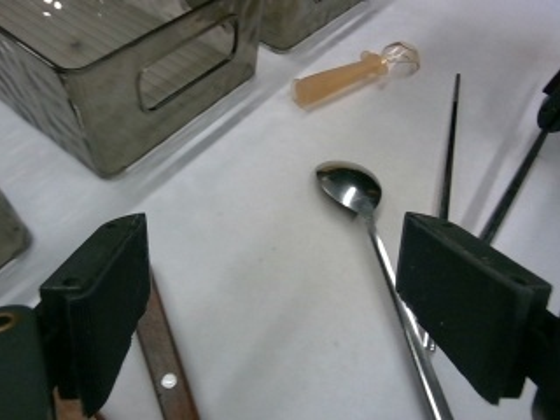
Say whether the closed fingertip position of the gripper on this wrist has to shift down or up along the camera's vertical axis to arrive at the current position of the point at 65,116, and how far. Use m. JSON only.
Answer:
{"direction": "up", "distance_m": 0.056}

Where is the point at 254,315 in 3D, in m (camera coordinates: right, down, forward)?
(-0.013, 0.052, 0.185)

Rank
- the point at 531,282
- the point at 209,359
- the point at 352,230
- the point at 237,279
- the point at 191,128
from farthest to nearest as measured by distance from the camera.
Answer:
the point at 191,128 → the point at 352,230 → the point at 237,279 → the point at 209,359 → the point at 531,282

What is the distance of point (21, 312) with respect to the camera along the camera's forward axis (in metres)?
0.06

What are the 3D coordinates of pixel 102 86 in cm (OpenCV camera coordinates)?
(-8.5, -5.9, 17.3)

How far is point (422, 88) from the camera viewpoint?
0.31 meters

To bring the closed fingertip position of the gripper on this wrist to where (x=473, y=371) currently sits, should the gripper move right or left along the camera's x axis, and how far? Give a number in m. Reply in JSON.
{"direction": "right", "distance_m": 0.039}

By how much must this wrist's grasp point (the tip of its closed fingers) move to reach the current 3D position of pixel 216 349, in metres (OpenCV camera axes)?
(-0.029, 0.058, 0.060)

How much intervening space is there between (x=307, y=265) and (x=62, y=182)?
0.15 metres

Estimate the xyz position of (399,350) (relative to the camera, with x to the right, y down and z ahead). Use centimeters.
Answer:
(5.6, 6.7, 18.6)

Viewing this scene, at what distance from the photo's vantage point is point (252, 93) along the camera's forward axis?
28.2cm

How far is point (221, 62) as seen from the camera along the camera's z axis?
0.25m

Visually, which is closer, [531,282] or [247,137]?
[531,282]

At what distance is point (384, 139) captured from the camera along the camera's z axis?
0.890 feet

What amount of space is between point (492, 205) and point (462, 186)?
0.02 metres

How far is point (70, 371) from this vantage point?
6.3cm

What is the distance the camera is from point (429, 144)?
0.28 meters

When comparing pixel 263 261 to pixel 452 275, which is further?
pixel 263 261

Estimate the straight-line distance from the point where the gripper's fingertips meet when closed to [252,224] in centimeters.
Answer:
10.3

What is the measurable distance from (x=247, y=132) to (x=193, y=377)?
6.24 inches

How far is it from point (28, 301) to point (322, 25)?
313 mm

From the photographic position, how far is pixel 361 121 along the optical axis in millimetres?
280

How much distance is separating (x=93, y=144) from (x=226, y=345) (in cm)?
12.6

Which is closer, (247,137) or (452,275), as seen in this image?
(452,275)

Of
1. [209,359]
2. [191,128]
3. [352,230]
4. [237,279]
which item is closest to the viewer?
[209,359]

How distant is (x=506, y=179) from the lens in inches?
10.37

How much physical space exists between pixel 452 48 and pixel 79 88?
322 mm
